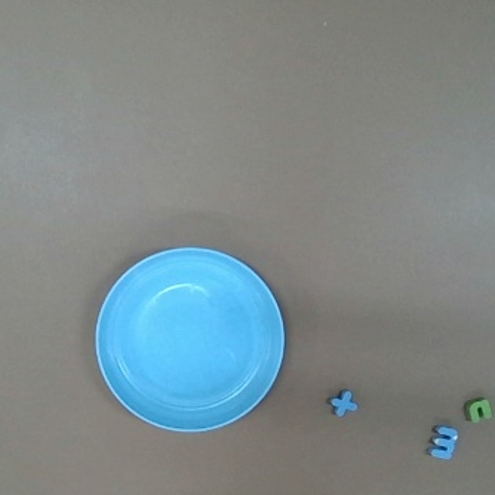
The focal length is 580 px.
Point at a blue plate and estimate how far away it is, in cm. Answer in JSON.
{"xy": [188, 334], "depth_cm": 63.1}
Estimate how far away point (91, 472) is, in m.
0.660
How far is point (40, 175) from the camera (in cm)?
60.2
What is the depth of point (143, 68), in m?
0.587
